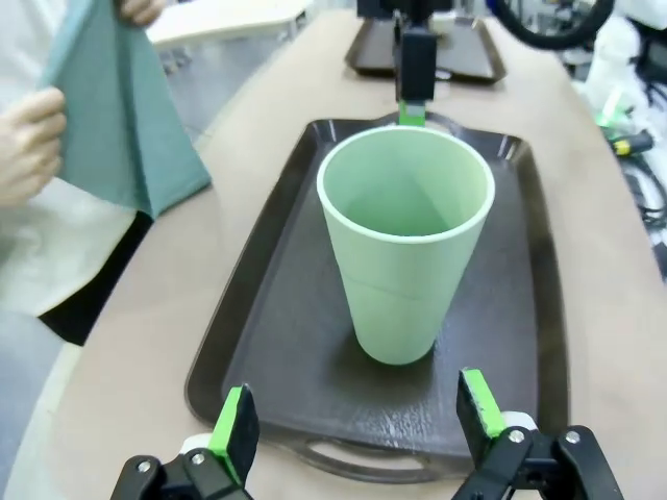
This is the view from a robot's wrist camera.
* **camera distance difference the point at (495, 98) vs the point at (470, 351):** 24.1 cm
* **estimated 3D distance, the point at (470, 351) to the point at (139, 323):** 29.9 cm
* **measured depth of the point at (139, 323):** 32.2 cm
* **estimated depth of the point at (505, 164):** 41.8 cm
